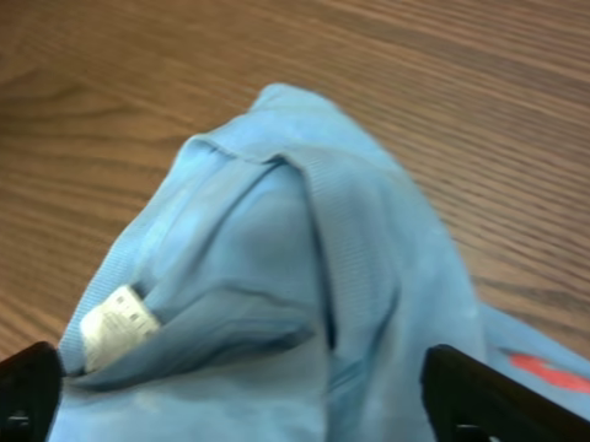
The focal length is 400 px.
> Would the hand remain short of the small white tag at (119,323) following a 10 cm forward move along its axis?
no
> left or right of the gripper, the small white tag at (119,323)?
left
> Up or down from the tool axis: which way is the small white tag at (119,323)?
down
